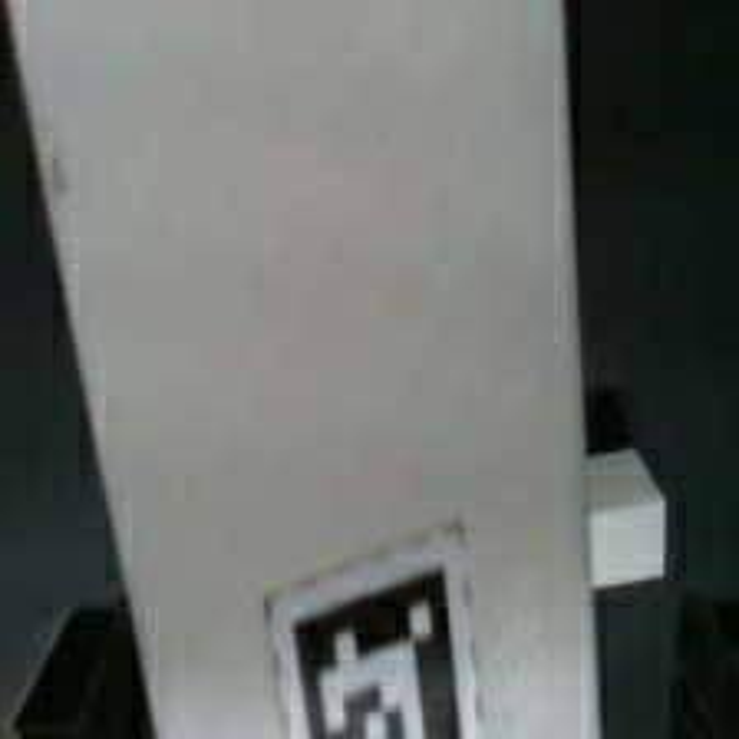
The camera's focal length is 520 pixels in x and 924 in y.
What's the camera depth reading for the small white block seen at (628, 513)? No need to be exact.
=> about 22 cm
Tell me the distance from the camera to the spot at (572, 691). No need to be exact.
=> about 7 cm
Report the depth value at the spot at (443, 301). No need to be exact.
=> about 6 cm
In this picture, how far from the camera is the spot at (489, 572)? No need to be exact.
=> about 7 cm
How far into the scene is the spot at (258, 245), counting from the camera? No need to be exact.
=> about 5 cm
